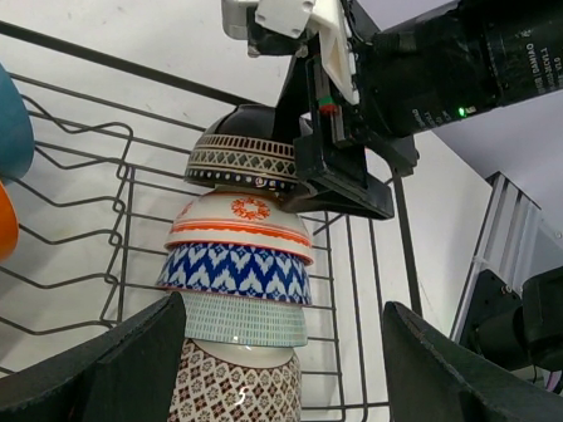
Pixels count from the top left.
fingertips to the brown patterned bowl located at (230, 406) under 400 millimetres?

yes

